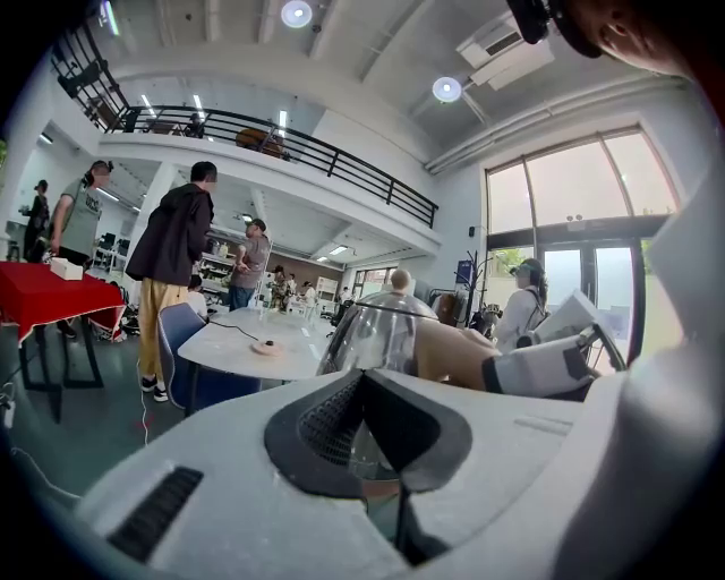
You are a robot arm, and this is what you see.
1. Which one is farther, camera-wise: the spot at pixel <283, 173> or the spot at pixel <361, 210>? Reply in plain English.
Looks like the spot at pixel <361, 210>.
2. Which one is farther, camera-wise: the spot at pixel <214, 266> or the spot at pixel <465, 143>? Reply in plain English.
Looks like the spot at pixel <214, 266>.
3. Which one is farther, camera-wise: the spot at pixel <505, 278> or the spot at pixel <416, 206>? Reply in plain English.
Looks like the spot at pixel <416, 206>.
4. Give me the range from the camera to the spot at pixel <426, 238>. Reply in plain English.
Maybe 3.54 m.
